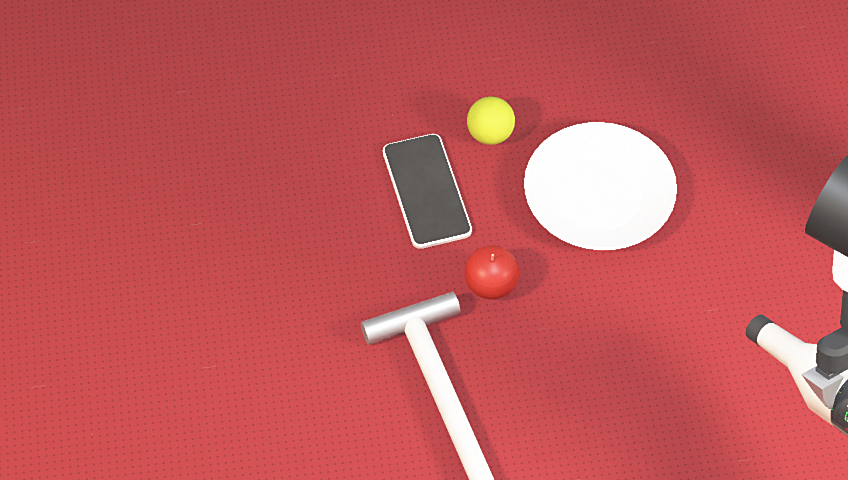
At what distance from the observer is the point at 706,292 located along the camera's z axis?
2496 mm

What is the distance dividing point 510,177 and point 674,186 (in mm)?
192

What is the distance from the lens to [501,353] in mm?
2454

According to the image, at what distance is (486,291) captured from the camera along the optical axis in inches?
96.64

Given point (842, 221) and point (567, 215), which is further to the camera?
point (567, 215)

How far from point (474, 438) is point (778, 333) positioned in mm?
346

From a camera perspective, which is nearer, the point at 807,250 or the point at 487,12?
the point at 807,250

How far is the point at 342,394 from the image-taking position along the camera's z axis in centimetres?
242.6

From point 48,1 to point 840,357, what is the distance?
1.11 meters

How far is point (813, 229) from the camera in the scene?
2107 mm

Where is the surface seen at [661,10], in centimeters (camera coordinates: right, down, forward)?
(29.4, -28.4, 270.7)

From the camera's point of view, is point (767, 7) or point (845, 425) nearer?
point (845, 425)

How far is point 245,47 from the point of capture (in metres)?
2.67

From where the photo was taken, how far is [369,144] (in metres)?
2.60

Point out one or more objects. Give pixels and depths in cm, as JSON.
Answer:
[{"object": "hammer", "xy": [433, 370], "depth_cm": 241.3}, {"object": "ball", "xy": [490, 120], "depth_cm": 255.7}]

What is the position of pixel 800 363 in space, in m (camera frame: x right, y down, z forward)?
(0.390, 0.128, 2.271)

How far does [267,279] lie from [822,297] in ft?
2.08

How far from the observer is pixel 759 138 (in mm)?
2608
